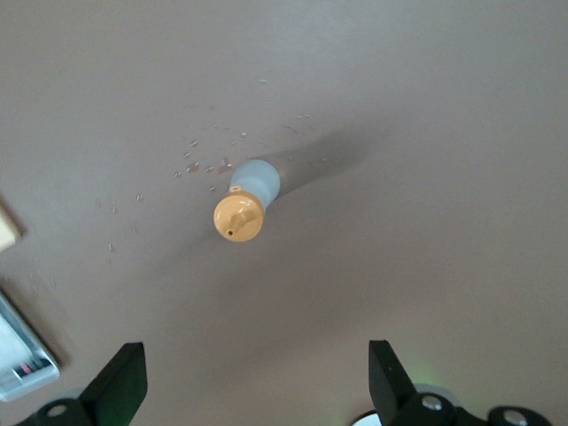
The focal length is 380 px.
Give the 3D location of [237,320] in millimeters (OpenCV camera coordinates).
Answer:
(-78, 180, 636)

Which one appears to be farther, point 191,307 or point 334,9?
point 191,307

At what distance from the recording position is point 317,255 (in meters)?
0.589

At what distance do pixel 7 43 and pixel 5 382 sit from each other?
0.571 metres

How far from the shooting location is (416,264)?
0.585m

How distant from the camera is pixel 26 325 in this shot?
0.651 m

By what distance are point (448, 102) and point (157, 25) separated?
40.0 centimetres

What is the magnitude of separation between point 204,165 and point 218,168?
22mm

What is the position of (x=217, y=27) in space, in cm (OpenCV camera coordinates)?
(-8.7, -24.3, 49.1)

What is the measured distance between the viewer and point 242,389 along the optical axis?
2.240ft

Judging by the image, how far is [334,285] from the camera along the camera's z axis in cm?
60.4

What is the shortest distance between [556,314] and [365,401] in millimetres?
345

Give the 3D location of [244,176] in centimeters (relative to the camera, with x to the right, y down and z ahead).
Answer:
(-5.0, -4.6, 48.2)

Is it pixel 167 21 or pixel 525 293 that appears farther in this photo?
pixel 525 293

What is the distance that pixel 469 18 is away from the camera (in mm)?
471

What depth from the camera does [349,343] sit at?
0.638 metres

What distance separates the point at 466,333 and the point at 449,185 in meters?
0.257

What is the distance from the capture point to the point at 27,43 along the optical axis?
509mm

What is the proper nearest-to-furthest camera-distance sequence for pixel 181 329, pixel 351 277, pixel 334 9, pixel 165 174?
pixel 334 9, pixel 165 174, pixel 351 277, pixel 181 329

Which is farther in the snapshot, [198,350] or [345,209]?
[198,350]

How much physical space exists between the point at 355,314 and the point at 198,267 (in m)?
0.266

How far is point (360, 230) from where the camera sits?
1.875 feet

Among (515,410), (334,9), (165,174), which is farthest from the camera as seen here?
(165,174)
